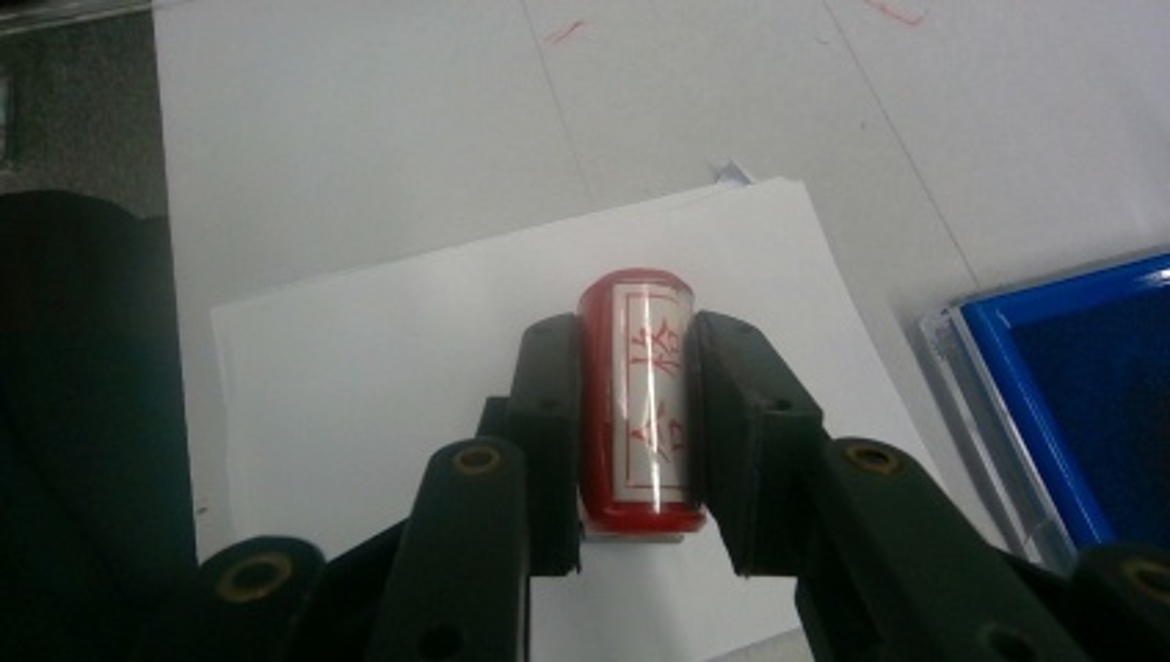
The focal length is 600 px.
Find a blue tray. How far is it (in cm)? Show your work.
Location: (1069, 337)
Endpoints: (1065, 279), (1065, 528)
Size in the image = 528 − 279 = 249 px
Actual size ≈ 5.7 cm
Depth = focal length × actual size ÷ size in the image = 600 × 5.7 ÷ 249 = 13.7 cm
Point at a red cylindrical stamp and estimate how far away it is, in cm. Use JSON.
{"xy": [638, 500], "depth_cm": 8.4}
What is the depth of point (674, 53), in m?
0.18
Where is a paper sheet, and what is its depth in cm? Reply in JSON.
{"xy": [368, 354], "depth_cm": 14.2}
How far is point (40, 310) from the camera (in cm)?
22.8
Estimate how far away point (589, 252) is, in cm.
15.1
